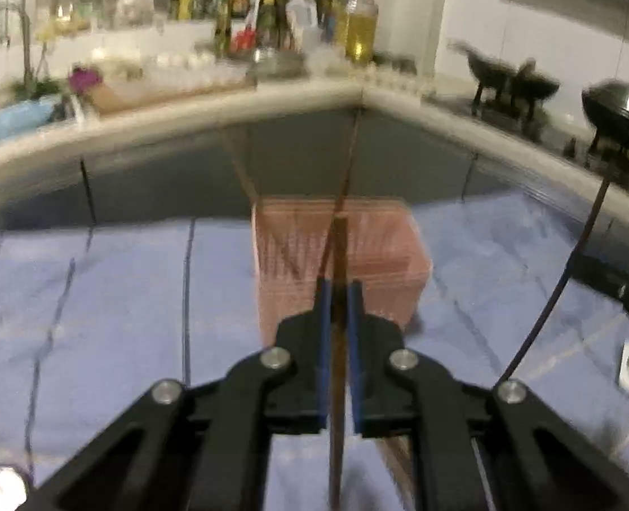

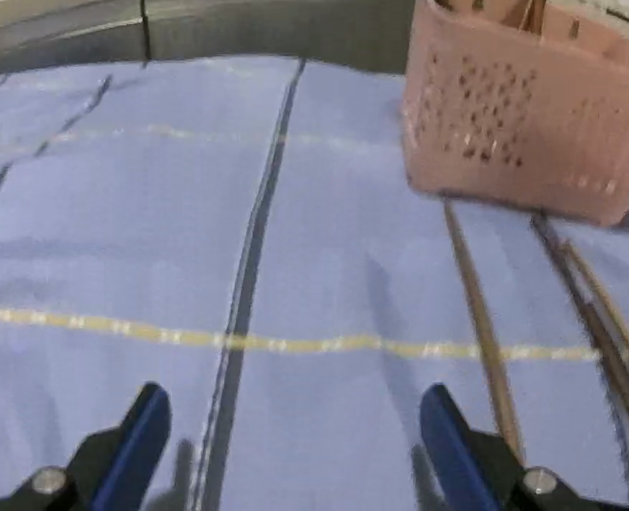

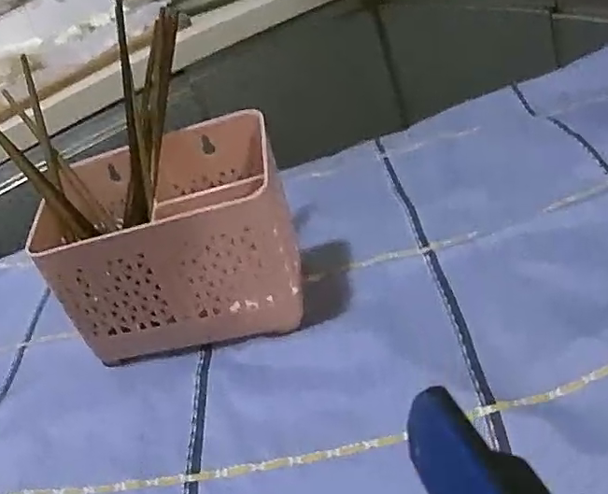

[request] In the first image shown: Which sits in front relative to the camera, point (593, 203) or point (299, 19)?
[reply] point (593, 203)
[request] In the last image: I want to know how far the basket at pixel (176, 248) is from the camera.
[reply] The depth is 13.3in.
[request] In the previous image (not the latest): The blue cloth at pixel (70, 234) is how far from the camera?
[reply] Looks like 7.7in.
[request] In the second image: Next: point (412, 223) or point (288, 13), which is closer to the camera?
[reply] Point (412, 223).
